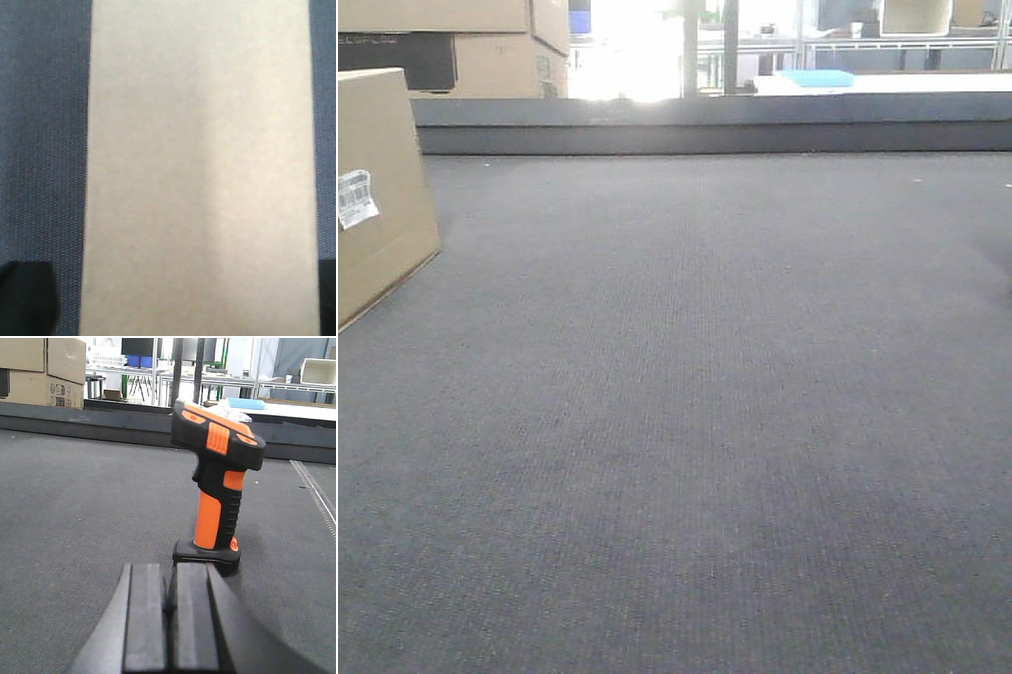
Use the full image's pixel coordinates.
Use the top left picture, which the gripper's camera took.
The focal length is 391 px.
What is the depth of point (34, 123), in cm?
24.3
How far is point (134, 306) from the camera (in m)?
0.078
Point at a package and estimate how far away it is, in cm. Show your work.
Pixel: (198, 159)
Endpoints: (86, 190), (314, 190)
Size in the image = 314 - 86 = 228 px
True size: about 4.8 cm
Depth = focal length * true size / size in the image = 391 * 4.8 / 228 = 8.2 cm
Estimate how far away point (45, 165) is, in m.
0.237
